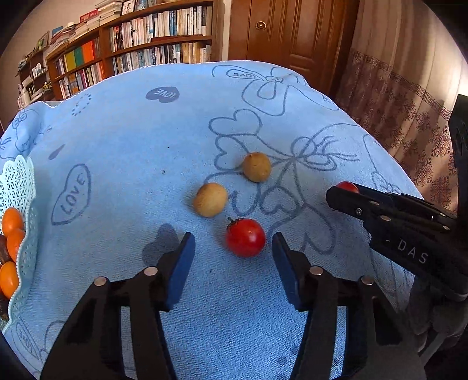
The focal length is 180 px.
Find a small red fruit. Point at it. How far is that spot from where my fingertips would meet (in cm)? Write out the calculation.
Where the fingertips would meet: at (231, 238), depth ≈ 13.1 cm
Small red fruit: at (246, 238), depth ≈ 11.1 cm
Ahead = object depth - fingertip depth = 11.1 - 13.1 = -2.0 cm
Right of the fingertips ≈ 0.9 cm
Down from the fingertips ≈ -0.5 cm
Straight-line distance = sqrt(ahead^2 + right^2 + down^2) = sqrt((-2.0)^2 + 0.9^2 + (-0.5)^2) = 2.2 cm
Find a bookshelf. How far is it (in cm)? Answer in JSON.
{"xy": [104, 62], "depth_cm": 79.6}
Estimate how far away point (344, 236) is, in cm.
13.6
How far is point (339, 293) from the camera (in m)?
0.061
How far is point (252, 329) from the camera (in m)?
0.091
